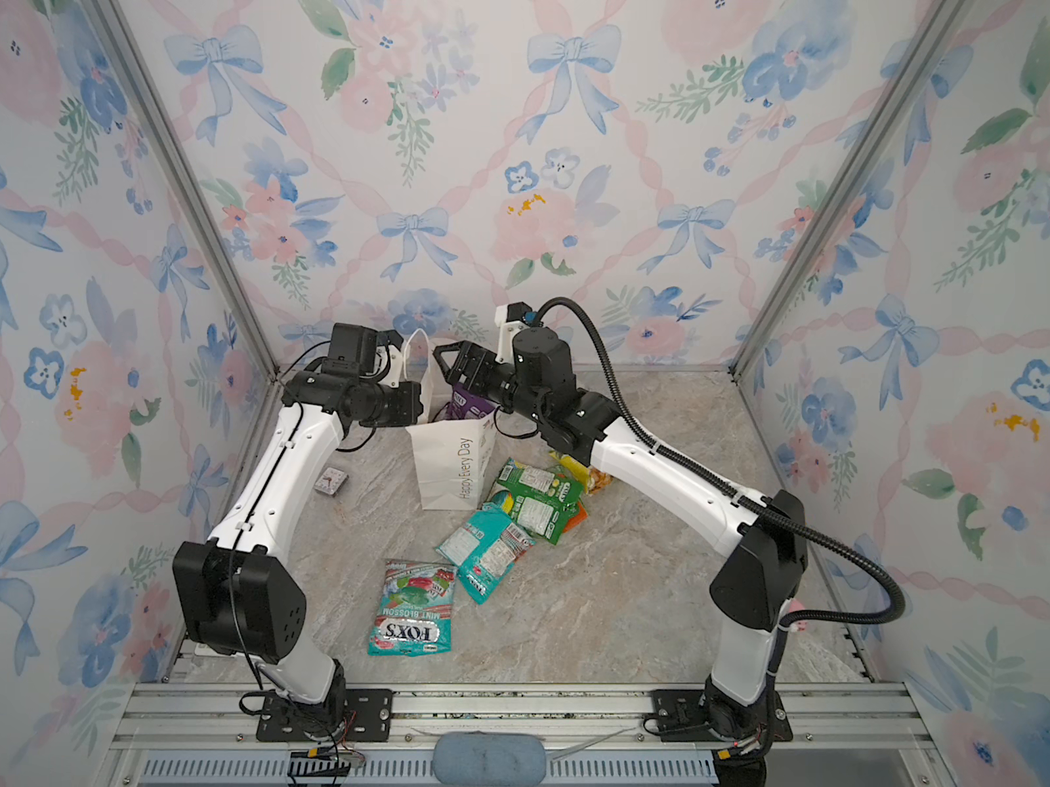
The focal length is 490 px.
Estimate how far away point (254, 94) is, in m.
0.801
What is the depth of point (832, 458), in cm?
94.9
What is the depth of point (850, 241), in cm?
90.8
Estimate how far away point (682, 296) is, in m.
1.114
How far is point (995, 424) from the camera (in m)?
0.642
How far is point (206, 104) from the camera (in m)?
0.810
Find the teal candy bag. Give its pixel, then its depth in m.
(489, 547), 0.897 m
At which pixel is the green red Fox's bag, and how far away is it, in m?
(415, 615), 0.831 m
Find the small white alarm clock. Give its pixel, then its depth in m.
(333, 480), 0.998 m
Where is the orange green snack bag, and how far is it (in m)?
(582, 515), 0.951 m
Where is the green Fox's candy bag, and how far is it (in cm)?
(543, 500), 94.6 cm
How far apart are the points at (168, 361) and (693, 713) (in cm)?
104.2
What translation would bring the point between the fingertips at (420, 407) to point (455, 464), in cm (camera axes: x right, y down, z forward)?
5.7, 9.7, 1.8
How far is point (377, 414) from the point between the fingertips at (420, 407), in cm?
14.4
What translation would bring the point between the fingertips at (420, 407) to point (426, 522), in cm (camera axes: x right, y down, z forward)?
-0.4, 22.3, 13.6
